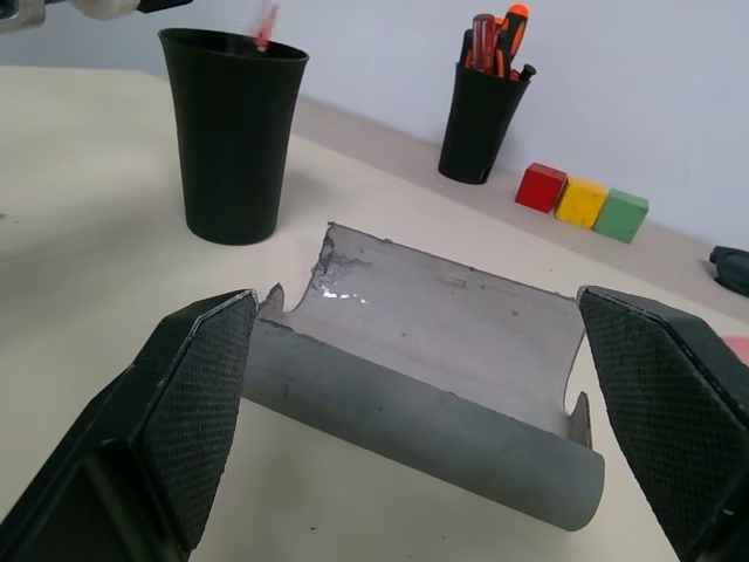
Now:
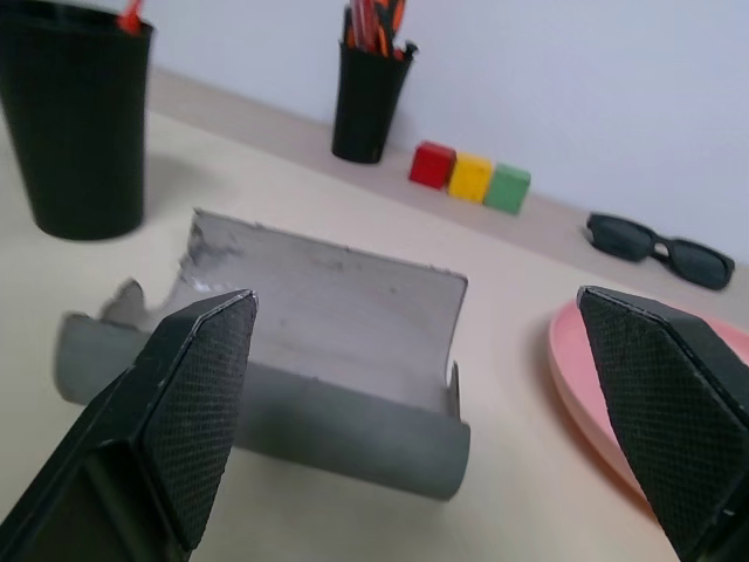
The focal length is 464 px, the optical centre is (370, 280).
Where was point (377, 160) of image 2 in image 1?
[483, 181]
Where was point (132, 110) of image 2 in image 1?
[280, 129]
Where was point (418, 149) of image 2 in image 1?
[527, 171]
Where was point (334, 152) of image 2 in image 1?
[440, 171]
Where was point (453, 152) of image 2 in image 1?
[564, 176]
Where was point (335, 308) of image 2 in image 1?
[454, 325]
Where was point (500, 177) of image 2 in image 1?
[614, 203]
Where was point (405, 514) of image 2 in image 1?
[531, 537]
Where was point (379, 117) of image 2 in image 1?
[490, 138]
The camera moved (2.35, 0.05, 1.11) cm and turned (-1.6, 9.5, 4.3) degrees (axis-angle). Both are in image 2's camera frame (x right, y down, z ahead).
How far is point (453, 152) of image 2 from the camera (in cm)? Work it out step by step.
Match in image 1: (564, 176)
Lens distortion: small
Without the rotation = (564, 176) rotated by (1.6, -9.5, -4.3) degrees = (472, 157)
Shift in x = 472 - 453 = 19 px
Pixels from centre = 472 - 370 = 102 px
Depth = (focal length * move right - pixels from centre * move ahead) / shift = (464 * 2.35 - 102 * 1.11) / 19 = (1090.4 - 113.22) / 19 = 977.18 / 19 = 51.4 cm
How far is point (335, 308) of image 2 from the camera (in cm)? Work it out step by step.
Match in image 1: (454, 325)
Lens distortion: small
Without the rotation = (454, 325) rotated by (1.6, -9.5, -4.3) degrees = (379, 308)
Shift in x = 379 - 335 = 44 px
Pixels from centre = 379 - 370 = 9 px
Depth = (focal length * move right - pixels from centre * move ahead) / shift = (464 * 2.35 - 9 * 1.11) / 44 = (1090.4 - 9.99) / 44 = 1080.41 / 44 = 24.6 cm
